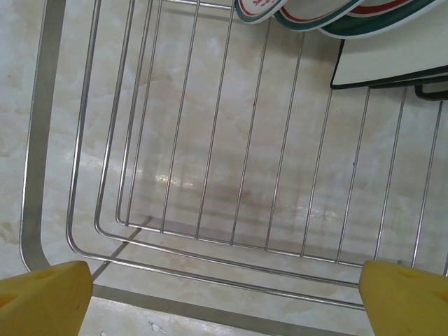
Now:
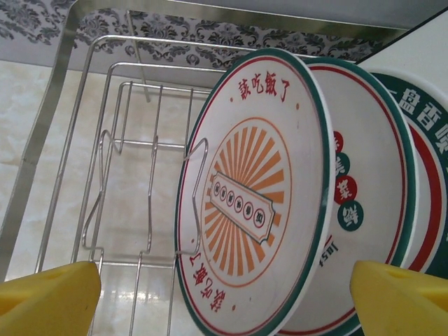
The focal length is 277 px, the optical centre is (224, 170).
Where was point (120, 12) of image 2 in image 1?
out of view
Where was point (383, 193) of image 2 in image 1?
out of view
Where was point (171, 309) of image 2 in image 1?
[225, 66]
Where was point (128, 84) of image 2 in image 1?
out of view
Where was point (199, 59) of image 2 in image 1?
out of view
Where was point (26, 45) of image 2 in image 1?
out of view
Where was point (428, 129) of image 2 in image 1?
out of view
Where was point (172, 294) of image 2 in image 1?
[228, 52]
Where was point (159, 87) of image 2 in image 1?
out of view
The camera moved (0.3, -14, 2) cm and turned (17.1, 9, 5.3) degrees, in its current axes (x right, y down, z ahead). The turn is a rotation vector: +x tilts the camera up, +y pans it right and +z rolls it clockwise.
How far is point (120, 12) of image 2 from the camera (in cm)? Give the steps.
Same point in image 1: out of view, so can't triangulate
Estimated depth ~ 22.5 cm
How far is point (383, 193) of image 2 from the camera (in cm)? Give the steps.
Same point in image 1: out of view, so can't triangulate
Estimated depth ~ 13.0 cm
